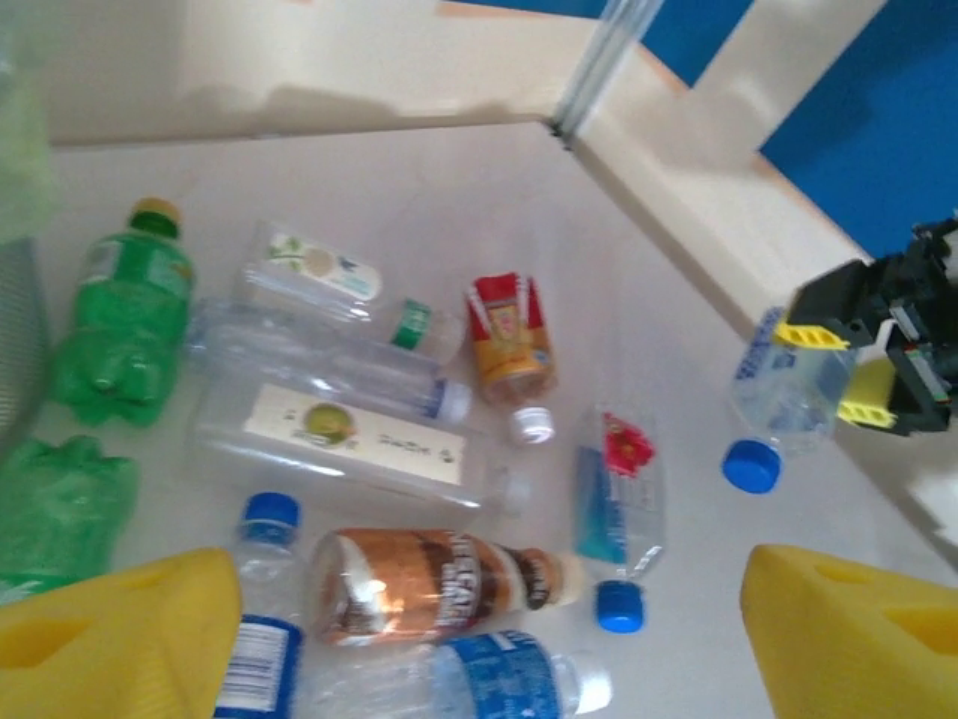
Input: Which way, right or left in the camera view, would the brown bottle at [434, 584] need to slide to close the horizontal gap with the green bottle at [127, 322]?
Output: Left
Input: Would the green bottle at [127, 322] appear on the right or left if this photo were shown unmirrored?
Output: Left
